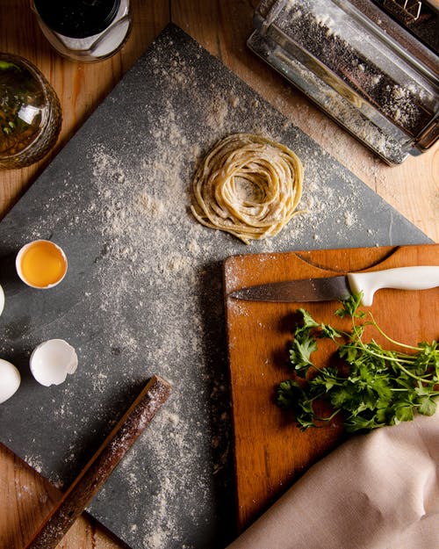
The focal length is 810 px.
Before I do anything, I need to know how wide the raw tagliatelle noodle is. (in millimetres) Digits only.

103

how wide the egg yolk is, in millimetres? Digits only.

39

